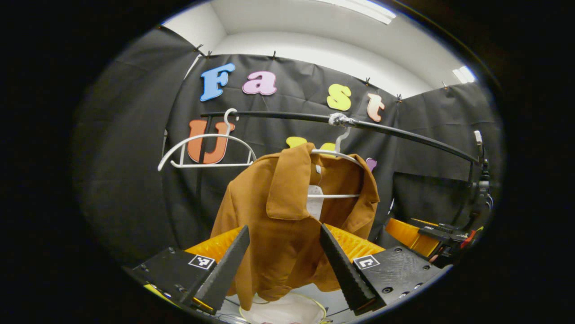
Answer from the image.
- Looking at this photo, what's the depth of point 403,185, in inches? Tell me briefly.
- In camera coordinates, point 403,185 has a depth of 30.8 in.
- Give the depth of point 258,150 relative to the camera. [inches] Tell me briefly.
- Point 258,150 has a depth from the camera of 30.4 in.
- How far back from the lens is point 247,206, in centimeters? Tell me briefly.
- Point 247,206 sits 18.8 cm from the camera.
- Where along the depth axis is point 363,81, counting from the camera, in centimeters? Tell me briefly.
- From the lens, point 363,81 is about 81.0 cm away.
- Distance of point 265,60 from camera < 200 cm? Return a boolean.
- True
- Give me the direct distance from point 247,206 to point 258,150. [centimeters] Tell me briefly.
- A string stretched from point 247,206 to point 258,150 would measure 61.3 cm.
